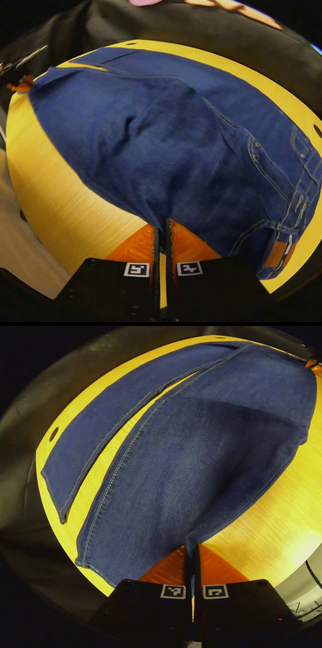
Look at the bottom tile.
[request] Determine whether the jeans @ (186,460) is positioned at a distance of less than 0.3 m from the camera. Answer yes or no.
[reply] yes
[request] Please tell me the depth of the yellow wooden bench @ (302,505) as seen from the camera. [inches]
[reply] I'd estimate 3.3 in.
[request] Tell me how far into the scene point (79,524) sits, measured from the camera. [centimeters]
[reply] It's about 21.0 cm away.
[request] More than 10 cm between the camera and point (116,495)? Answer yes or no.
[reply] yes
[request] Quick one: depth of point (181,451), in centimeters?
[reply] I'd say 14.0 cm.
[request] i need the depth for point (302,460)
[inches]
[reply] I'd estimate 3.5 in.
